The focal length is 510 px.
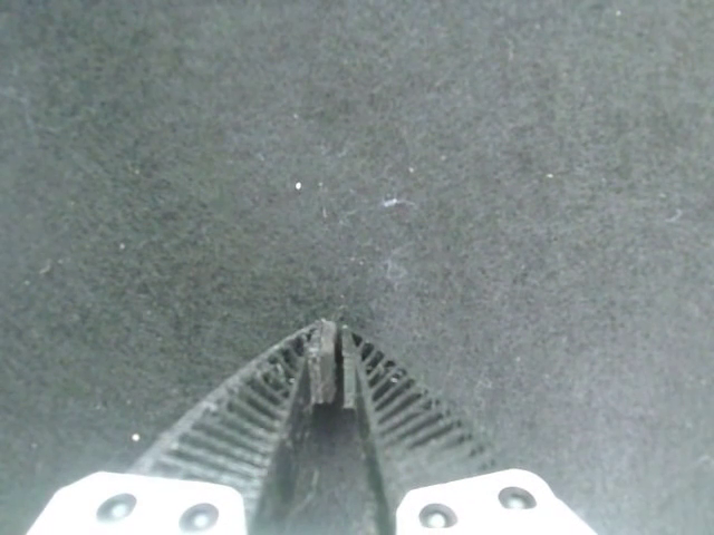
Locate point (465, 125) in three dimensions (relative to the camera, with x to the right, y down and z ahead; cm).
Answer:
(2.7, -3.2, 12.1)

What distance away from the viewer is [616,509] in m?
0.12

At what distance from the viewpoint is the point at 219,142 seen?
12.4 centimetres

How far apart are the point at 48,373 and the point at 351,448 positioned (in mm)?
78

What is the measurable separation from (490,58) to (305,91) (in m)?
0.04

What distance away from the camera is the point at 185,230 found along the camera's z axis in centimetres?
12.5

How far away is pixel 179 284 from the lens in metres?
0.13

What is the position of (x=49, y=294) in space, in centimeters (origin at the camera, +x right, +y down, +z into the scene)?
(-7.6, 0.9, 12.7)

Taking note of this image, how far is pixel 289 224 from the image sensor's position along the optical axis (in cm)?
12.4

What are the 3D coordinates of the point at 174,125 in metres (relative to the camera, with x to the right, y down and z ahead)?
(-0.043, -0.033, 0.124)

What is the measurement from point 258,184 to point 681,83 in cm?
10.3

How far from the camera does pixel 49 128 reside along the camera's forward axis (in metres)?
0.13

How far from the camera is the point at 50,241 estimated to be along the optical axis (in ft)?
0.42

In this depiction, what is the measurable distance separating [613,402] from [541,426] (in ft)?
0.06

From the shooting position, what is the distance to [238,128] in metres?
0.12

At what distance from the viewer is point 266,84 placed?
123 mm

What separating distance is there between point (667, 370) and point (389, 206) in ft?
0.25

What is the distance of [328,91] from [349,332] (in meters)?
0.06
